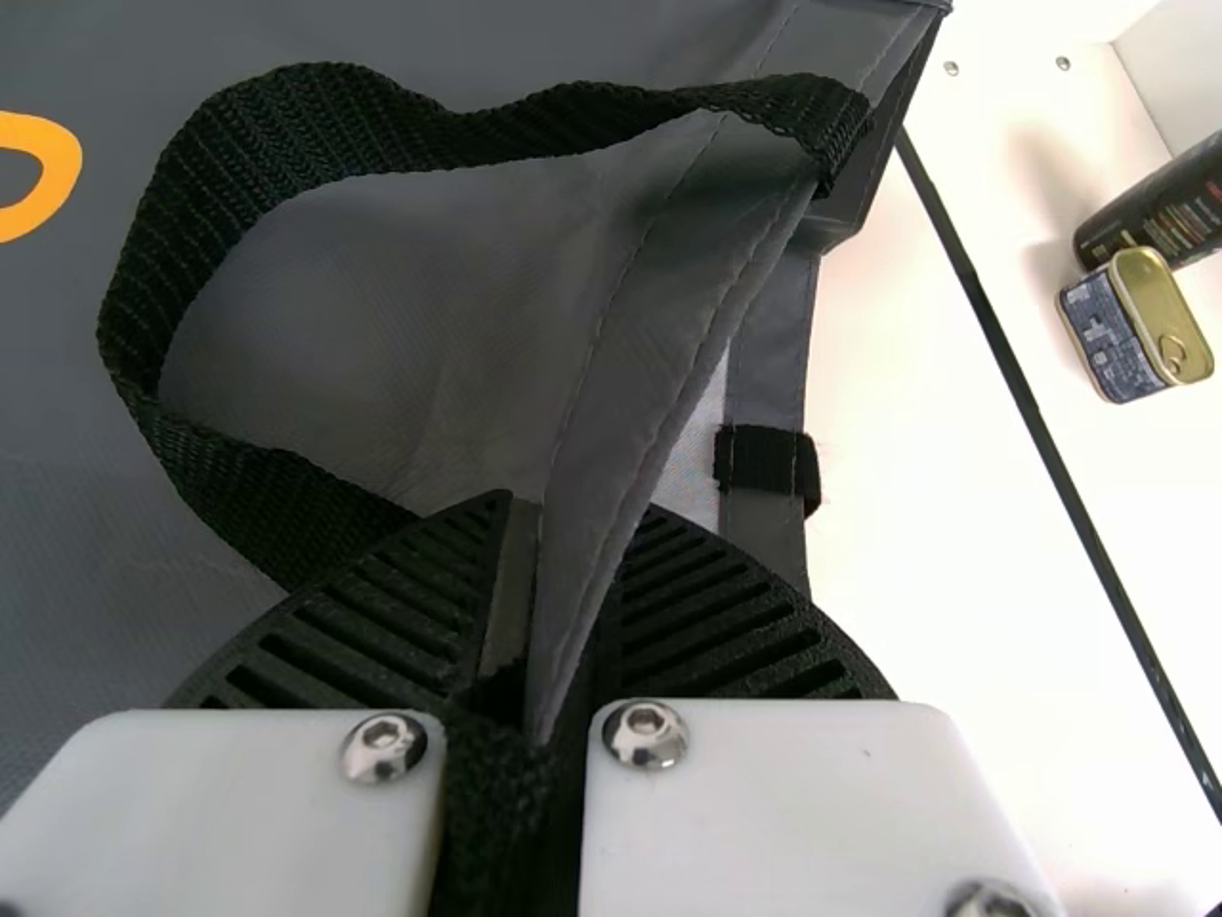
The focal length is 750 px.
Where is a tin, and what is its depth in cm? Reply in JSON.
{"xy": [1131, 323], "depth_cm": 47.8}
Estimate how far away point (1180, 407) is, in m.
0.534
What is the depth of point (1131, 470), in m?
0.497
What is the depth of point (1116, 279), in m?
0.480
